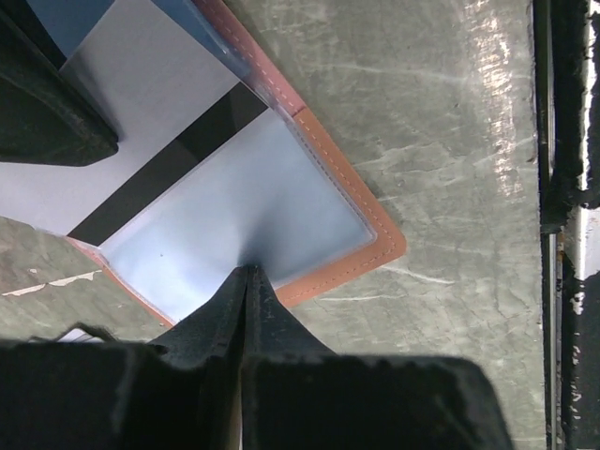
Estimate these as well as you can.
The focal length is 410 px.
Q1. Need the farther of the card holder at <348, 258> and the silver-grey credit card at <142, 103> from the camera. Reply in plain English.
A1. Measured from the camera, the farther of the card holder at <348, 258> and the silver-grey credit card at <142, 103> is the card holder.

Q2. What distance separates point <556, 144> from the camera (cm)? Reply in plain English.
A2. The camera sees point <556, 144> at a depth of 12.7cm.

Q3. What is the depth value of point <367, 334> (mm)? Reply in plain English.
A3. In camera coordinates, point <367, 334> has a depth of 171mm.

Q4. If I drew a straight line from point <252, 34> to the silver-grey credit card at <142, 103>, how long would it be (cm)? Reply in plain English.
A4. The estimated distance from the silver-grey credit card at <142, 103> to point <252, 34> is 3.7cm.

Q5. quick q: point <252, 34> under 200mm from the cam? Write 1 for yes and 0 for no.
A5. 1

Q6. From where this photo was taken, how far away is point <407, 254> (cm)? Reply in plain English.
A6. The distance from the camera to point <407, 254> is 14.9cm.

